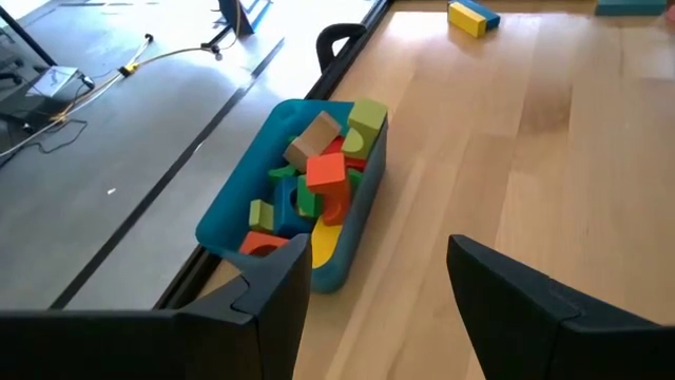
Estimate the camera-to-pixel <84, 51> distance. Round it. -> approximately 309 cm
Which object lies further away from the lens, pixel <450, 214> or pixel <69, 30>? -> pixel <69, 30>
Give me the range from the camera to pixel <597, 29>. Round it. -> approximately 45 cm
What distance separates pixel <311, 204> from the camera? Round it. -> approximately 30 cm
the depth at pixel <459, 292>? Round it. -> approximately 10 cm
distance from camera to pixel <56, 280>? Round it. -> approximately 152 cm
